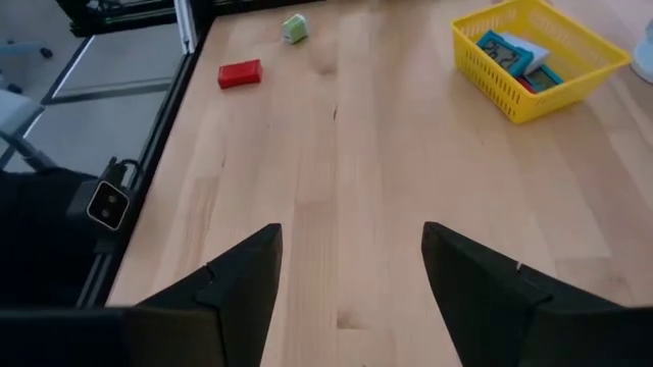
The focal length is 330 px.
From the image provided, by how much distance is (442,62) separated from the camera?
44.6 centimetres

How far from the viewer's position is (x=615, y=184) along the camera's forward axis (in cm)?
31.1

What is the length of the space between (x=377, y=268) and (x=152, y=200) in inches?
10.84

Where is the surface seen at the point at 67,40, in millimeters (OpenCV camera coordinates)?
(-1968, -1086, 2504)

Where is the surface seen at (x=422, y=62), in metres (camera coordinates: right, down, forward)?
(0.133, -0.164, 0.452)

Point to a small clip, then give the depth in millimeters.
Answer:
(296,29), 511 millimeters

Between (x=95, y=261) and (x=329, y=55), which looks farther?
(x=329, y=55)

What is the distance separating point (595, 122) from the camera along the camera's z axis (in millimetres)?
353

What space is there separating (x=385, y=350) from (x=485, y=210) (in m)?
0.16

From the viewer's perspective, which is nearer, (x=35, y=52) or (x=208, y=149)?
(x=208, y=149)

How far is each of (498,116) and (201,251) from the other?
0.36 m

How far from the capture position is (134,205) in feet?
1.26

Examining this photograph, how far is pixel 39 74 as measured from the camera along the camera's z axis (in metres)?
2.29

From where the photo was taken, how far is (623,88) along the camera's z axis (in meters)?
0.37

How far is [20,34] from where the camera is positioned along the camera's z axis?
2.67m

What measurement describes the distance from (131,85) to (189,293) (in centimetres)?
236.2

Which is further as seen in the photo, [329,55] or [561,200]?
[329,55]

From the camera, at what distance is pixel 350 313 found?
11.24 inches
